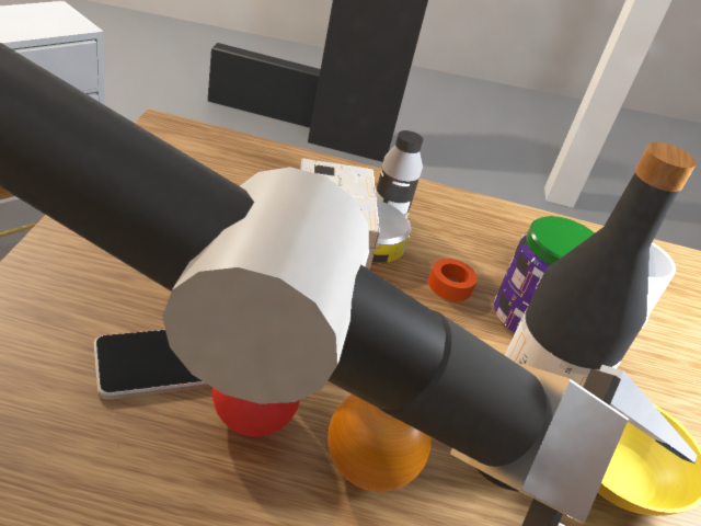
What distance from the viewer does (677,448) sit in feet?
1.289

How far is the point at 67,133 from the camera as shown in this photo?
246 millimetres

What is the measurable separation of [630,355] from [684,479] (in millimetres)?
172

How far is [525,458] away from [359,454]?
0.701ft

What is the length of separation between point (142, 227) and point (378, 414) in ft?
1.025

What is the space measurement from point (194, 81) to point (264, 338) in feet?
8.911

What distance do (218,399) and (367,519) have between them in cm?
14.7

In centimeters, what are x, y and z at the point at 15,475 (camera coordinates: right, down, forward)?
(-24.2, 15.3, 49.9)

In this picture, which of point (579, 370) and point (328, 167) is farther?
point (328, 167)

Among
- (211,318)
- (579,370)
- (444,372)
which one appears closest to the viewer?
(211,318)

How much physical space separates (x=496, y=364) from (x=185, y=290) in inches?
5.58

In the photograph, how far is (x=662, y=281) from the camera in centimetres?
73.0

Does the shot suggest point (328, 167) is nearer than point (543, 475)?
No

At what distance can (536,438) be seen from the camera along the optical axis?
30.8cm

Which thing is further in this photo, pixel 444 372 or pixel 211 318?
pixel 444 372

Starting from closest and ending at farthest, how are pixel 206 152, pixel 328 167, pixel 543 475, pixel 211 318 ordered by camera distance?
pixel 211 318, pixel 543 475, pixel 328 167, pixel 206 152

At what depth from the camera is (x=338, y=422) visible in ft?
1.718

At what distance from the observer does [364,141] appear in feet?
8.280

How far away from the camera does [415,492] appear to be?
0.554 meters

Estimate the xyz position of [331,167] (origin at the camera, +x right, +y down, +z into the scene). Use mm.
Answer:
(-16, -81, 584)

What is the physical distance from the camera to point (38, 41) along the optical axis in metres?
1.393

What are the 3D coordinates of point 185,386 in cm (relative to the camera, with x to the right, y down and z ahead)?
(-13.9, 10.4, 58.3)

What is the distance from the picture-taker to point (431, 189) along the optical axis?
93.3cm
